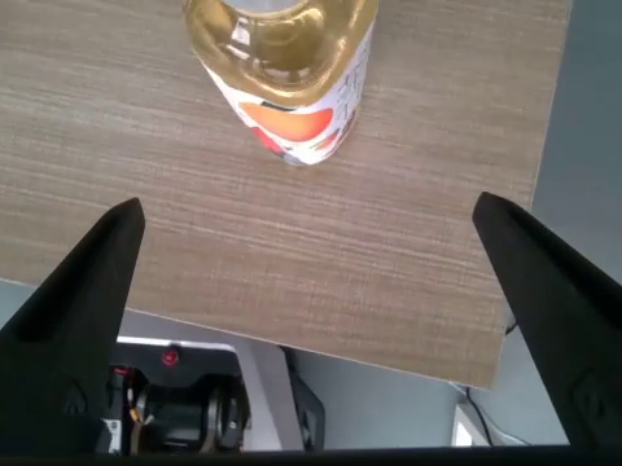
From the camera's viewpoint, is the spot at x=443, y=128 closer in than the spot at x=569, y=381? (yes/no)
no

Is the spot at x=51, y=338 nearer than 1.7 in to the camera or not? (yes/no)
no

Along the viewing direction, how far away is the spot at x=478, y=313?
10.9 in

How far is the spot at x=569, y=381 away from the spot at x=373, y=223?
7.6 in

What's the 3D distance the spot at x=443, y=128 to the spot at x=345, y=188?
2.9 in

